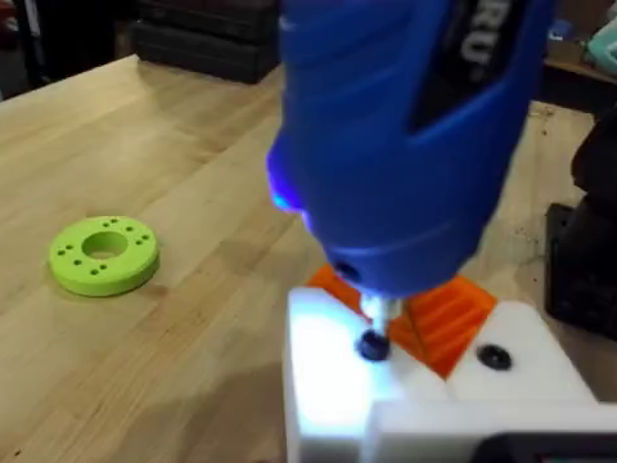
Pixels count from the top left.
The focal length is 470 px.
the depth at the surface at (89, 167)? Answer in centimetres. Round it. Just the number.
52
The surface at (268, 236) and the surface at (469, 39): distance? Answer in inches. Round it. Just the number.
15
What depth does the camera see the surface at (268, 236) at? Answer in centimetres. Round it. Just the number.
47
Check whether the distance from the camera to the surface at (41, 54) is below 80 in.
no
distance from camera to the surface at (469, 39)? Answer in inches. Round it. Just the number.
4
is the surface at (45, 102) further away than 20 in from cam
yes
